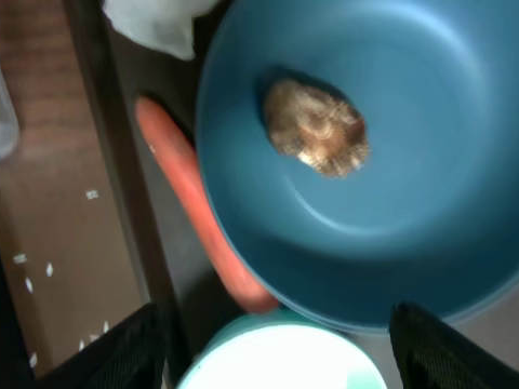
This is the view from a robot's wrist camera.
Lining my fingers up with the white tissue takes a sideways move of 6.7 centimeters left.
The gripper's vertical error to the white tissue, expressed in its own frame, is 7.3 centimeters up.
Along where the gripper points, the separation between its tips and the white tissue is 13.7 centimeters.
